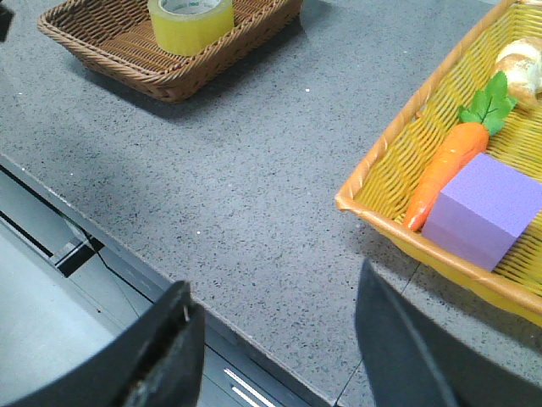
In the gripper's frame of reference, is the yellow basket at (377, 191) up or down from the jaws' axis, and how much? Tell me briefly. It's 5.0 centimeters down in the gripper's frame.
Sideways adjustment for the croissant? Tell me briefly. About 25.7 centimeters right, I think.
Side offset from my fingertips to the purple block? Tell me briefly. Close to 15.2 centimeters right.
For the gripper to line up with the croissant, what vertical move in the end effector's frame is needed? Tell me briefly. That's 4.8 centimeters up, gripper frame.
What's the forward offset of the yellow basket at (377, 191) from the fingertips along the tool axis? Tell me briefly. That'd be 23.0 centimeters.
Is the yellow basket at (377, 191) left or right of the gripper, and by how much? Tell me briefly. About 8.6 centimeters right.
